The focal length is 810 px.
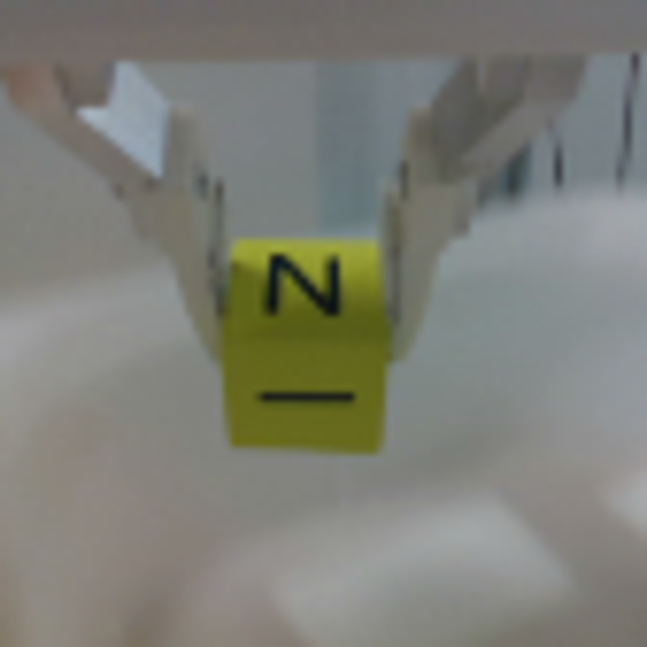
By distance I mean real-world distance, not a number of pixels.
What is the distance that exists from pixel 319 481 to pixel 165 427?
0.195 feet

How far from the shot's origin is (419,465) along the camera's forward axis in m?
0.287

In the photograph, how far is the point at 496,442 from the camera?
0.294 meters

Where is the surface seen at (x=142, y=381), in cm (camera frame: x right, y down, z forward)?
(-5.6, 1.7, 24.1)

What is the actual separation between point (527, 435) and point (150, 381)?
139 mm

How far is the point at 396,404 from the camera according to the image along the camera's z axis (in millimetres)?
284

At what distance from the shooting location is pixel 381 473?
0.928ft

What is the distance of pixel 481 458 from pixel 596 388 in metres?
0.055

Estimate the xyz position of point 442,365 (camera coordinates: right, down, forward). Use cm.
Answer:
(4.0, 1.5, 29.2)

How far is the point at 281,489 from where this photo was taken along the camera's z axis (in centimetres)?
26.5

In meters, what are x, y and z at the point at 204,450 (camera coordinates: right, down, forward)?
(-0.039, 0.039, 0.248)

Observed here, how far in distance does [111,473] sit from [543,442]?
154 millimetres

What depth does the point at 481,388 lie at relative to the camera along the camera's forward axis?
0.298 metres

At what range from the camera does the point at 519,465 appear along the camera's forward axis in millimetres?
292

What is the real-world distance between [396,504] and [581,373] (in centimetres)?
8.9

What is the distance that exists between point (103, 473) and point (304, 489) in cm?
6.9

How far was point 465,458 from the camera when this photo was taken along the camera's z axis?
11.46 inches

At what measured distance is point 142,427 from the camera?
0.238m
